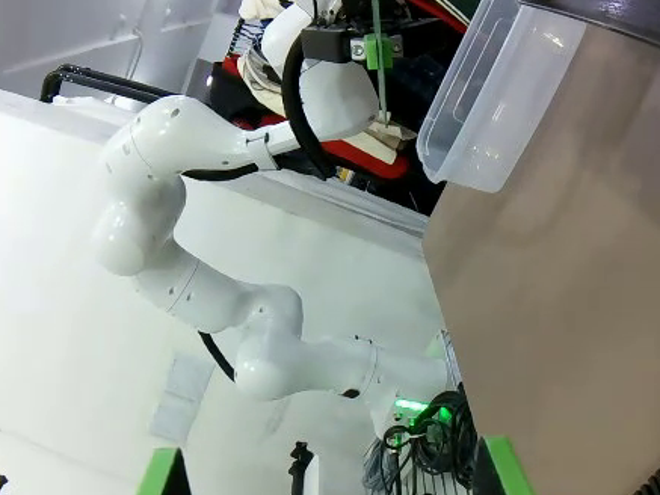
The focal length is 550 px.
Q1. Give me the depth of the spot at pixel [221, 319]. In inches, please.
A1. around 35.7 in

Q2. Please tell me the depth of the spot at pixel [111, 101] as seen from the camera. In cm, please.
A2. around 227.6 cm

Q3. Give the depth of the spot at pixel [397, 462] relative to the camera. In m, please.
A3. around 0.968 m

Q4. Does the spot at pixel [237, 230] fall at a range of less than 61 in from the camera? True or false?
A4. false

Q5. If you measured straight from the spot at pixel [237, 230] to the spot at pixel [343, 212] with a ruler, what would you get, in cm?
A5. around 42.4 cm

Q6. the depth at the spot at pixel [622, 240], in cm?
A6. around 45.6 cm

